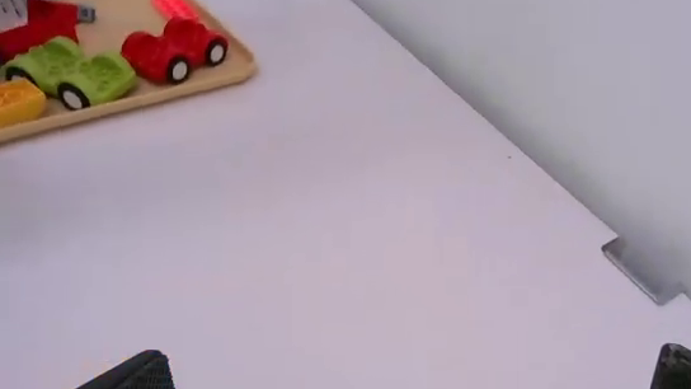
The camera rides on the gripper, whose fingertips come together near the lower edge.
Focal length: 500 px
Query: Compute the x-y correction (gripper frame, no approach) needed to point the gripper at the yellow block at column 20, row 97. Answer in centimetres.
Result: left 31.2 centimetres, down 3.1 centimetres
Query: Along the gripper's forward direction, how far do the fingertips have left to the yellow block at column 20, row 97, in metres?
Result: 0.317 metres
